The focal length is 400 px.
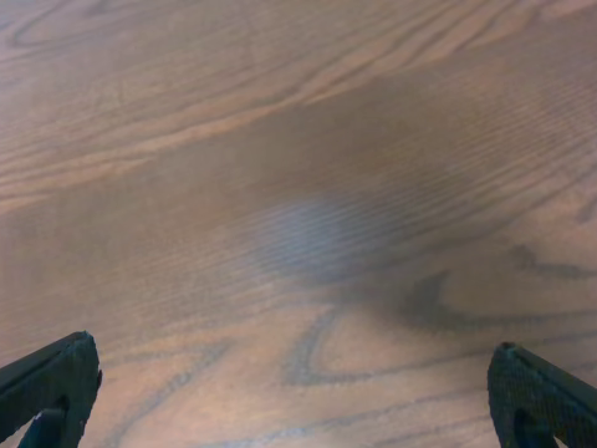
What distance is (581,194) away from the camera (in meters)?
0.291

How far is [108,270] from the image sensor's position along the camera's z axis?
323 mm

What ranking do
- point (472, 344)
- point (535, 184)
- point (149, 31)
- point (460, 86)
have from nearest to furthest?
point (472, 344) → point (535, 184) → point (460, 86) → point (149, 31)

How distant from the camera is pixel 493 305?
26.9 centimetres

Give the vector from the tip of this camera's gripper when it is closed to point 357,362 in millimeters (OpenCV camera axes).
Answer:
(41, 57, 171)

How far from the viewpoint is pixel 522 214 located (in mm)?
291

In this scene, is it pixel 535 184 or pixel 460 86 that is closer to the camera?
pixel 535 184

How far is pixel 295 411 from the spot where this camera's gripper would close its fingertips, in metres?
0.186

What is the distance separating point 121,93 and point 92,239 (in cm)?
16.0

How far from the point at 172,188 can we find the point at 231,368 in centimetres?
16.1

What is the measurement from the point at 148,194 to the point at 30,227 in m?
0.112

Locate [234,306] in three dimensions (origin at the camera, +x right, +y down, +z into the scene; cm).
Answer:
(-4.7, 6.0, 29.4)

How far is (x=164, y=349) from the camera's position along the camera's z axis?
0.947ft

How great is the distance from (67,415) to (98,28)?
0.491 metres

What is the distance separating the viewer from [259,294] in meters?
0.295

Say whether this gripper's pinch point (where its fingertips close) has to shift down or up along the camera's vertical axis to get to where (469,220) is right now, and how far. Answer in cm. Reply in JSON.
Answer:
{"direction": "up", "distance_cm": 3.7}

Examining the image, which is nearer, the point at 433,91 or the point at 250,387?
the point at 250,387

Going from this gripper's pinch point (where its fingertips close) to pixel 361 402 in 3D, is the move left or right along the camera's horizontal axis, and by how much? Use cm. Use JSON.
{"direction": "right", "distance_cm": 4.2}

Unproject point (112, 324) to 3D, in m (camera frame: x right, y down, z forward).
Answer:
(-0.141, 0.076, 0.303)

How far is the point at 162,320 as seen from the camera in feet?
0.978

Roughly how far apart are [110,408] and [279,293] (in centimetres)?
14.2

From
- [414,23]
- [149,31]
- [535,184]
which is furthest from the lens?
[149,31]

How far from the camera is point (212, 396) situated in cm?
27.1

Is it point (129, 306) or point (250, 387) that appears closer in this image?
point (250, 387)

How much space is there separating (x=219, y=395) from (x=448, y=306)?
0.165 meters

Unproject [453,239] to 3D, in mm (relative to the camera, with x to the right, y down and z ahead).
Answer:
(111, 11, 291)

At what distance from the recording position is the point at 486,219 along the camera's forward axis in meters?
0.293
